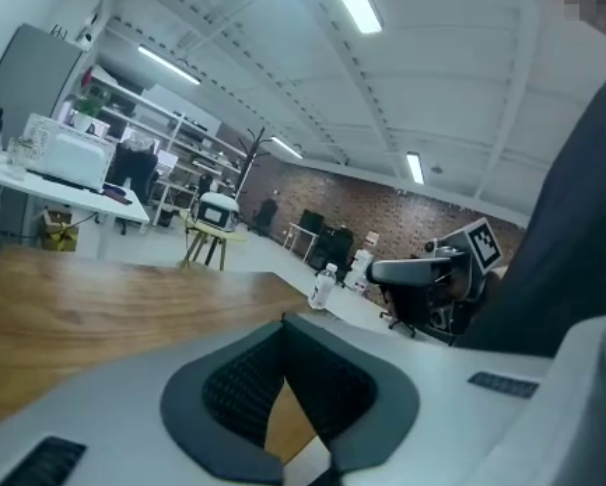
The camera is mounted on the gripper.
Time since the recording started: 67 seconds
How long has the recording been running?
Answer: The recording has been running for 67 seconds.
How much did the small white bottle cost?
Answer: Can't tell from the photo
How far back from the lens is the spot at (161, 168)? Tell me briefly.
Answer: Maybe 2.69 m.
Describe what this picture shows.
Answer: A gripper is held near a wooden surface in an open office with desks, chairs, shelves and a robot arm in the background.
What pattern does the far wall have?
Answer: A brick pattern
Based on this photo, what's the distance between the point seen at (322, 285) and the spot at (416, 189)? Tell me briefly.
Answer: 4.55 m or so.
